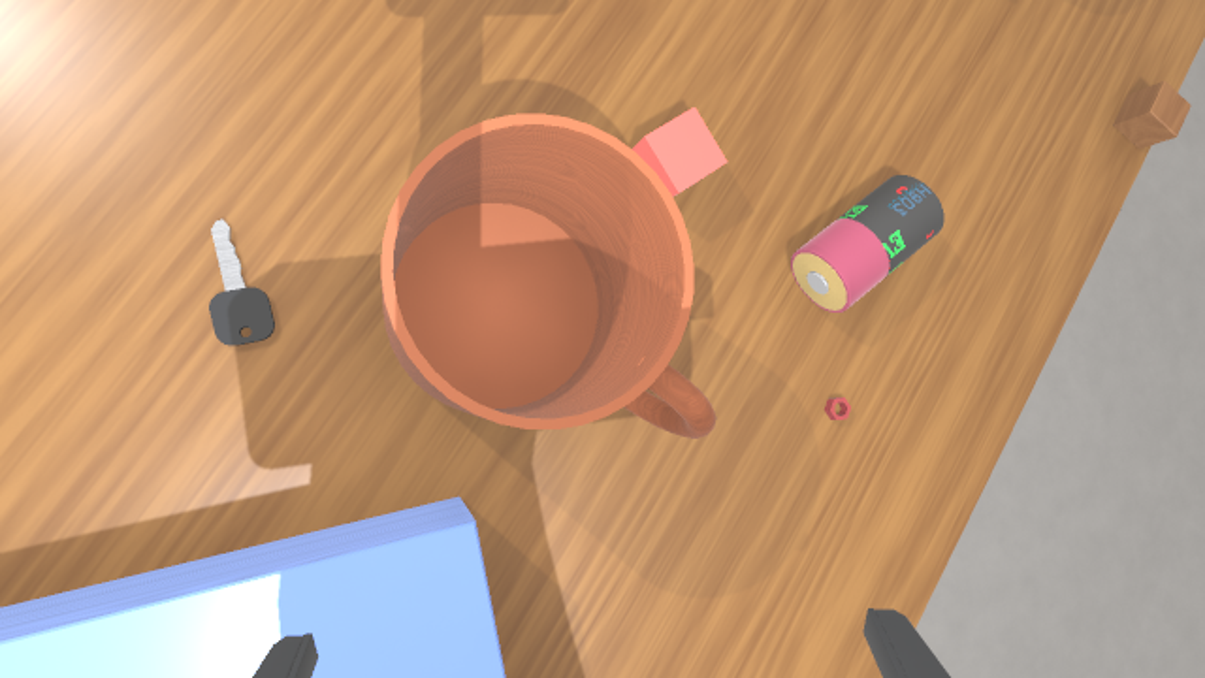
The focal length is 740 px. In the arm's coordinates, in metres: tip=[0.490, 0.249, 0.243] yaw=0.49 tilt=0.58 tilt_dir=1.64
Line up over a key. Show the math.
Key: at (238, 298)
Going straight down, the gripper lands at: (460, 473)
Error right in the image: about -0.077 m
Error up in the image: about 0.068 m
Image right, in the arm's axes = (cos(yaw), sin(yaw)) = (cos(0.49), sin(0.49)) = (0.882, 0.471)
Image up, in the arm's axes = (-sin(yaw), cos(yaw)) = (-0.471, 0.882)
Move = error right * image right + error up * image up = -0.077 * (0.882, 0.471) + 0.068 * (-0.471, 0.882) = (-0.100, 0.024) m
Goal = tip + move = (0.490, 0.249) + (-0.100, 0.024) = (0.390, 0.273) m
Distance to move = sqrt((-0.100)^2 + 0.024^2) = 0.103 m
Lined up before the move (within 0.02 m)? 0.103 >= 0.02, so no
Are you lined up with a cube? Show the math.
Cube: at (680, 151)
Going straight down, the gripper lands at: (460, 473)
Error right in the image: about 0.087 m
Error up in the image: about 0.123 m
Image right, in the arm's axes = (cos(yaw), sin(yaw)) = (cos(0.49), sin(0.49)) = (0.882, 0.471)
Image up, in the arm's axes = (-sin(yaw), cos(yaw)) = (-0.471, 0.882)
Move = error right * image right + error up * image up = 0.087 * (0.882, 0.471) + 0.123 * (-0.471, 0.882) = (0.019, 0.149) m
Goal = tip + move = (0.490, 0.249) + (0.019, 0.149) = (0.509, 0.398) m
Distance to move = sqrt(0.019^2 + 0.149^2) = 0.150 m
Lined up (within 0.02 m)? 0.150 >= 0.02, so no
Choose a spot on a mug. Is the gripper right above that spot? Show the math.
Mug: at (541, 279)
Going straight down, the gripper lands at: (460, 473)
Error right in the image: about 0.034 m
Error up in the image: about 0.075 m
Image right, in the arm's axes = (cos(yaw), sin(yaw)) = (cos(0.49), sin(0.49)) = (0.882, 0.471)
Image up, in the arm's axes = (-sin(yaw), cos(yaw)) = (-0.471, 0.882)
Move = error right * image right + error up * image up = 0.034 * (0.882, 0.471) + 0.075 * (-0.471, 0.882) = (-0.005, 0.082) m
Goal = tip + move = (0.490, 0.249) + (-0.005, 0.082) = (0.485, 0.331) m
Distance to move = sqrt((-0.005)^2 + 0.082^2) = 0.082 m
Lined up (within 0.02 m)? 0.082 >= 0.02, so no
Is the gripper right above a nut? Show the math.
Nut: at (842, 409)
Going straight down, the gripper lands at: (460, 473)
Error right in the image: about 0.172 m
Error up in the image: about 0.016 m
Image right, in the arm's axes = (cos(yaw), sin(yaw)) = (cos(0.49), sin(0.49)) = (0.882, 0.471)
Image up, in the arm's axes = (-sin(yaw), cos(yaw)) = (-0.471, 0.882)
Move = error right * image right + error up * image up = 0.172 * (0.882, 0.471) + 0.016 * (-0.471, 0.882) = (0.144, 0.095) m
Goal = tip + move = (0.490, 0.249) + (0.144, 0.095) = (0.634, 0.344) m
Distance to move = sqrt(0.144^2 + 0.095^2) = 0.173 m
Lined up (within 0.02 m)? 0.173 >= 0.02, so no
